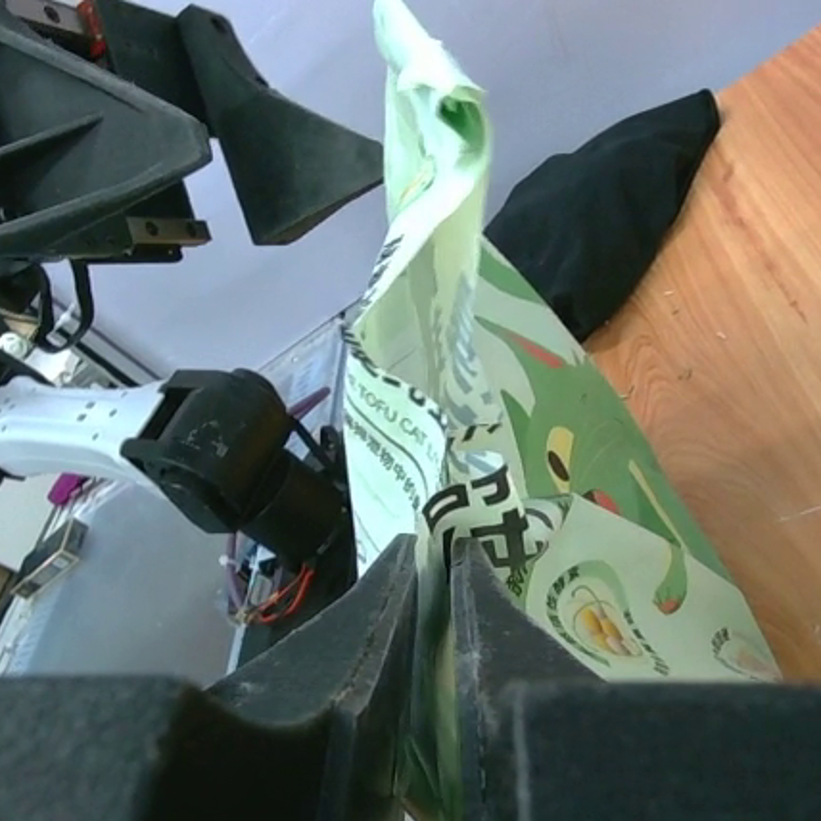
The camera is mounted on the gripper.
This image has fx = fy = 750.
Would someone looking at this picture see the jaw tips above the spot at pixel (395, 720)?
yes

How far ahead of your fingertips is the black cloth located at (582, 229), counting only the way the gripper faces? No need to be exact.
around 13 inches

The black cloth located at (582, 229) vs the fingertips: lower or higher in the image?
higher

